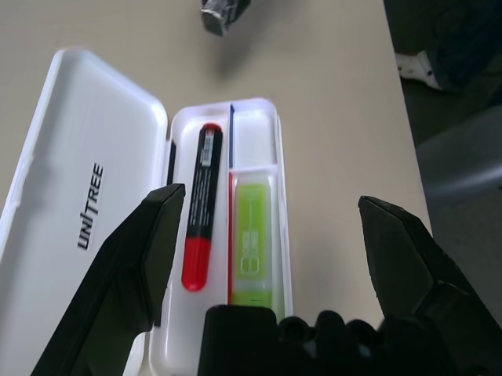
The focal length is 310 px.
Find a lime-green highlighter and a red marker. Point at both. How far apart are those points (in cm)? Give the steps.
Lime-green highlighter: pixel (252, 258), depth ≈ 19.2 cm
Red marker: pixel (199, 230), depth ≈ 20.3 cm
Offset in the image plane ≈ 3.8 cm
Depth offset = 20.3 - 19.2 = 1.1 cm
Straight-line distance = sqrt(offset in the image plane^2 + depth offset^2) = sqrt(3.8^2 + 1.1^2) = 4.0 cm
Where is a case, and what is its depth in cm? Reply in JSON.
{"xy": [96, 121], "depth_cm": 19.5}
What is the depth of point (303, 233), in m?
0.208
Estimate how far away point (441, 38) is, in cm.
122.6
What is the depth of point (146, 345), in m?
0.188
